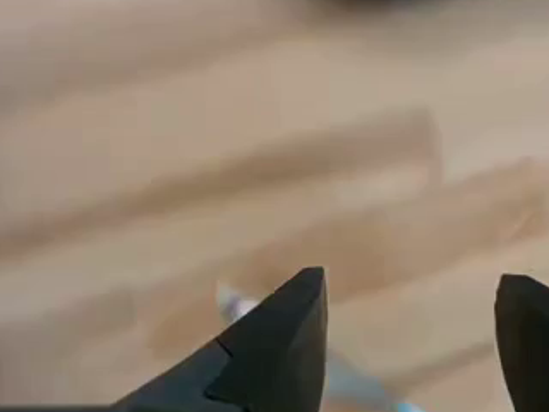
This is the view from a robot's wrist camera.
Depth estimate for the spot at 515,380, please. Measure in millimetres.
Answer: 88 millimetres
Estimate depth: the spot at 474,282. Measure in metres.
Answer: 0.291 metres
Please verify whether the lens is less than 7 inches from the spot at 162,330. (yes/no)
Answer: no
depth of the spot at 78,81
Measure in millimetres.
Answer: 286 millimetres
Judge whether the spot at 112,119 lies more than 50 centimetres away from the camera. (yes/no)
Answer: no
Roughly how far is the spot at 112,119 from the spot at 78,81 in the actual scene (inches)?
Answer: 0.9 inches
